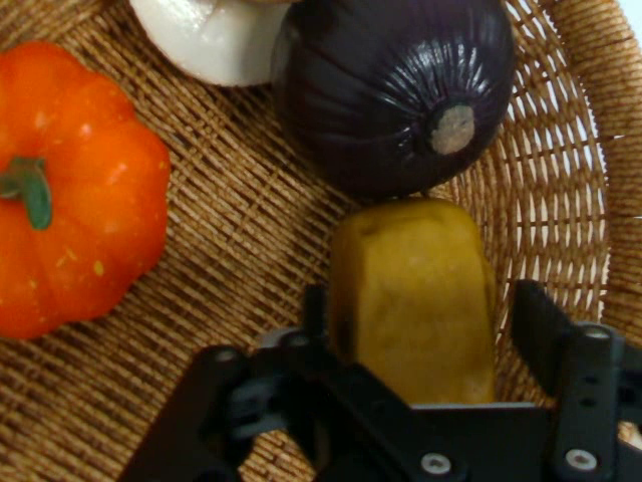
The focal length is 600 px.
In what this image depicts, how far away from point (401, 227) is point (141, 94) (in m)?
0.106

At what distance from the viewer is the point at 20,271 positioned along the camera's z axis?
0.156 meters

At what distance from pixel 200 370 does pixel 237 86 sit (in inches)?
5.17

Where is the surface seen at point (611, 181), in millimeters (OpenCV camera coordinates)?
(101, -21, 213)

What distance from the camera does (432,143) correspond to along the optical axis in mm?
183

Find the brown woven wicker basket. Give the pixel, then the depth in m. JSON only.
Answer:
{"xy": [235, 231], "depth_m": 0.225}

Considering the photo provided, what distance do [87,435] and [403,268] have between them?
118 millimetres

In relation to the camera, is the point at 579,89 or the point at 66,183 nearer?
the point at 66,183

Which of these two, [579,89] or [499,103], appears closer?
[499,103]

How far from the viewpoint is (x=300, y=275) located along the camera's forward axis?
229 mm

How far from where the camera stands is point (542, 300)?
16.9 centimetres

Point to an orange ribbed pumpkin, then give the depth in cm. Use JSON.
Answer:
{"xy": [75, 186], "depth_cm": 16.3}

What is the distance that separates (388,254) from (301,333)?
5.3 cm

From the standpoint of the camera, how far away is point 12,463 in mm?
195

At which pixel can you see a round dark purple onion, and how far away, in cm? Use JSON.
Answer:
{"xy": [386, 86], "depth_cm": 17.4}

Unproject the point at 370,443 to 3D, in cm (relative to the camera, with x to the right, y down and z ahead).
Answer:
(0.8, 3.4, 10.2)

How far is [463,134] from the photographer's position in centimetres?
18.5

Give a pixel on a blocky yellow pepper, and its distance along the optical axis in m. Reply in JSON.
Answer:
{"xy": [416, 301], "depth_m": 0.189}

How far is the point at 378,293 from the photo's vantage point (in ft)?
0.618

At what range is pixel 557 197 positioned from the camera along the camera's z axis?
230mm

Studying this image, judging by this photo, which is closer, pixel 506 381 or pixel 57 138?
pixel 57 138
